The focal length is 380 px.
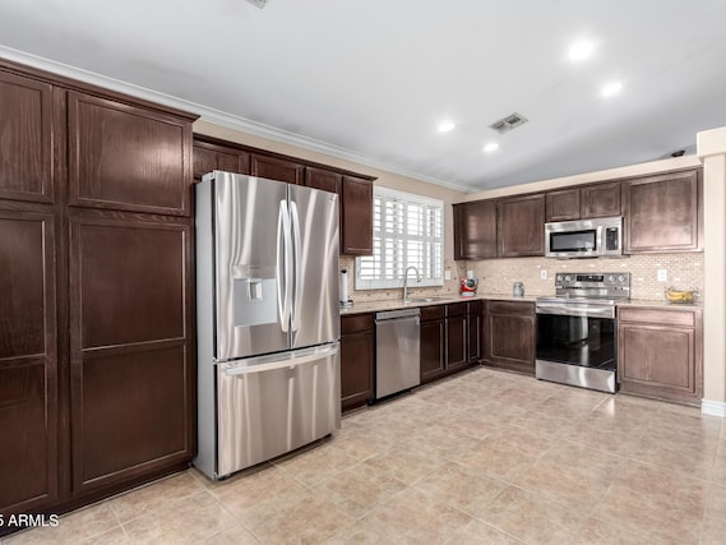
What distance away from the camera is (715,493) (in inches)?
84.0

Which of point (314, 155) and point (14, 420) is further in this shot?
point (314, 155)

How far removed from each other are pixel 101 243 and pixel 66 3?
4.40ft

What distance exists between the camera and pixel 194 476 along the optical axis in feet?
8.20

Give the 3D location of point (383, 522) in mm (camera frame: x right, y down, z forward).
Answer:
(109, 1302, 1985)

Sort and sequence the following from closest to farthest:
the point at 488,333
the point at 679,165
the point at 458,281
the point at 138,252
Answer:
the point at 138,252 < the point at 679,165 < the point at 488,333 < the point at 458,281

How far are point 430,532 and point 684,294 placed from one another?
378 centimetres

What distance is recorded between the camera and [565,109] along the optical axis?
12.8 feet

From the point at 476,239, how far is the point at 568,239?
4.26ft

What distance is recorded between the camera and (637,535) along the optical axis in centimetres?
182

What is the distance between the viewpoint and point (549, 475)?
2384 millimetres

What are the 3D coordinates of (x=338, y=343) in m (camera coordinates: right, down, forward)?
(-0.19, 0.57, 3.06)

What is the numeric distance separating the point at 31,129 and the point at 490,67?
317 cm

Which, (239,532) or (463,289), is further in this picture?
(463,289)

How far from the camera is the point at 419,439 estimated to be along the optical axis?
2.95 m

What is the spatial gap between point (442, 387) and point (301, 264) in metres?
2.43

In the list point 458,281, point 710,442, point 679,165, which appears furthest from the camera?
point 458,281

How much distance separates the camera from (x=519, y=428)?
312 cm

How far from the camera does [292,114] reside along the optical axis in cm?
356

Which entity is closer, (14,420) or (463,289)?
(14,420)

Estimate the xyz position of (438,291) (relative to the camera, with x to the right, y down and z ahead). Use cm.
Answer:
(112, 28, 559)

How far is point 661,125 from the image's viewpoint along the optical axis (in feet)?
14.0

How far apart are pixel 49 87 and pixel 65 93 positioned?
69 mm
